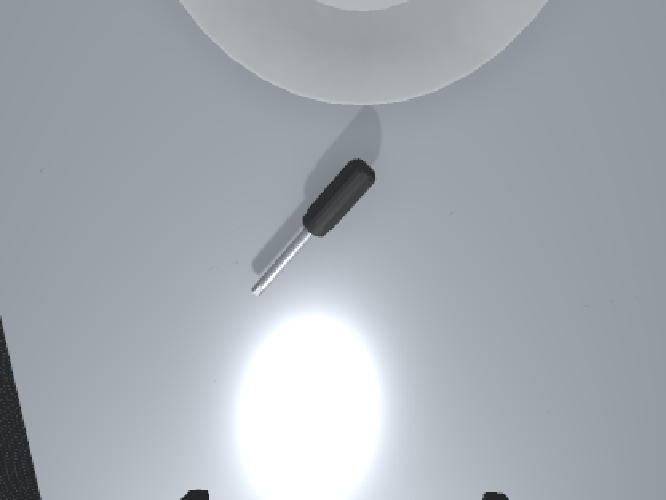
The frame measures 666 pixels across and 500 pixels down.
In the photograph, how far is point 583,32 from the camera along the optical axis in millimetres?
312

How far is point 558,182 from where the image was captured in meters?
0.352

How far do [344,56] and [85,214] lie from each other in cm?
23.4

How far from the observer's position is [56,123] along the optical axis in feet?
1.127

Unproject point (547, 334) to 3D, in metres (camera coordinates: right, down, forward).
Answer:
(0.186, 0.074, 0.404)

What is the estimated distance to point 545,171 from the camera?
0.349 meters

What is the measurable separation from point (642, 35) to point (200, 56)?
0.297 meters

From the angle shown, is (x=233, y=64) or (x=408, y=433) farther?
(x=408, y=433)

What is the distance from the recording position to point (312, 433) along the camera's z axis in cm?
45.4

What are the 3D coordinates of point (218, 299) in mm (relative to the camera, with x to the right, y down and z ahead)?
(-98, 43, 398)

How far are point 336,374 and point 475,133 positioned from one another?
0.238m

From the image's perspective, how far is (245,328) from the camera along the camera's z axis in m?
0.408

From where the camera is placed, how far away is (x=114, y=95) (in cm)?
33.5

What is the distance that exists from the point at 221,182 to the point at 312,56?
0.378 feet

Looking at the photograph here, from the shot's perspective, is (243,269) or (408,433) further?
(408,433)

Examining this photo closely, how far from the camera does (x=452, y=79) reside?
0.996 feet

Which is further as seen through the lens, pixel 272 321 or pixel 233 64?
pixel 272 321

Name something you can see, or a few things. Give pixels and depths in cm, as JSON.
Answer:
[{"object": "screwdriver", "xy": [325, 214], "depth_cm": 34.2}]
